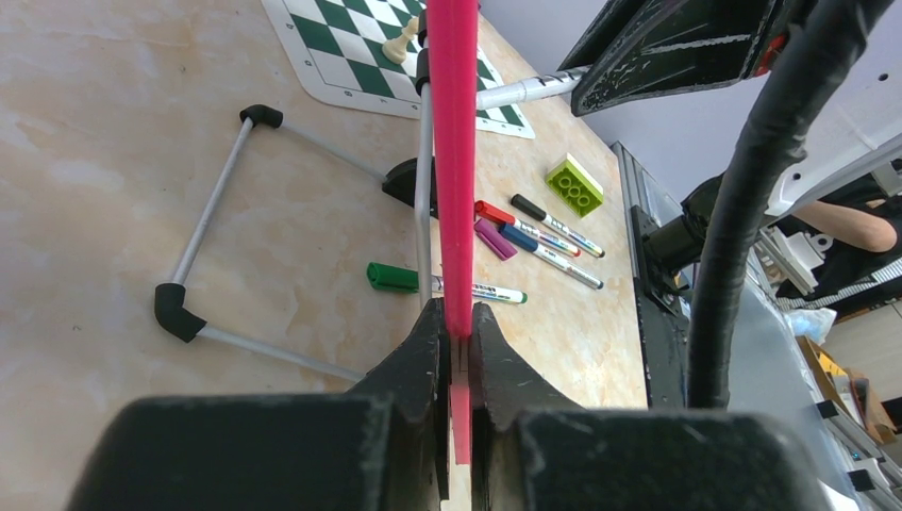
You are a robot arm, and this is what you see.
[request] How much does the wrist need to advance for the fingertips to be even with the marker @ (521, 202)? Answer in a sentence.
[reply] The remaining forward travel before the fingers are even with the marker @ (521, 202) is 9.6 inches.
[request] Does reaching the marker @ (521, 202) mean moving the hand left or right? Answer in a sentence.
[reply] To bring the tool in line with the marker @ (521, 202), nudge it right.
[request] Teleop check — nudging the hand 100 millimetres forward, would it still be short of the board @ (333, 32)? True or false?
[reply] true
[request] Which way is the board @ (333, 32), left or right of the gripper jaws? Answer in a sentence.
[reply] The board @ (333, 32) is positioned to the gripper's left.
